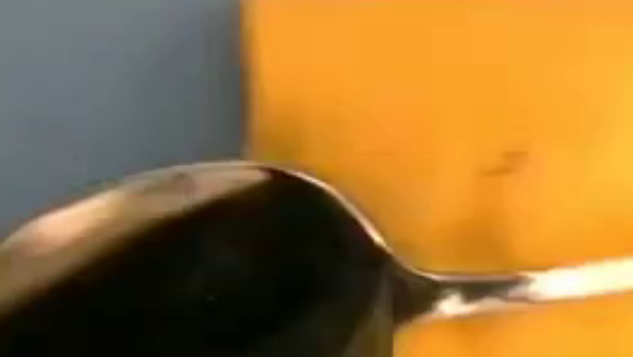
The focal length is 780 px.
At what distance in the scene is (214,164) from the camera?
0.366 ft

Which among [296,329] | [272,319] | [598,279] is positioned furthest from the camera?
[598,279]

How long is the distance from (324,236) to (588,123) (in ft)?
0.177

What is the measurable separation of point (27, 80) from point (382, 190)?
53mm

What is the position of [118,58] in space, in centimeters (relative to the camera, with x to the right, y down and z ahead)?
(-2.7, -1.7, 11.6)

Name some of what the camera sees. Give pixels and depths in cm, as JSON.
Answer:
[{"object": "spoon", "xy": [113, 307], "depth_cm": 10.6}]

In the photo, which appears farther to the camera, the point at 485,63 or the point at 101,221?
the point at 485,63

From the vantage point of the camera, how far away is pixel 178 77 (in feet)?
0.391

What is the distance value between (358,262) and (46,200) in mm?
44

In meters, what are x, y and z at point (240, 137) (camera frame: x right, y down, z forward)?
(-0.011, -0.006, 0.124)

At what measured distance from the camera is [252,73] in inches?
4.78

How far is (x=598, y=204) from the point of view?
0.441 feet

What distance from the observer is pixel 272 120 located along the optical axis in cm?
12.2

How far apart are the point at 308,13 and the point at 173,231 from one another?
0.040m

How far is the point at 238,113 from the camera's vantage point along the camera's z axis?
0.124 metres

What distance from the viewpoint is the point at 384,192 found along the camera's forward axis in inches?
4.99

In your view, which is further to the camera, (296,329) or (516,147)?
(516,147)

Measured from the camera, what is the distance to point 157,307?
0.353 feet
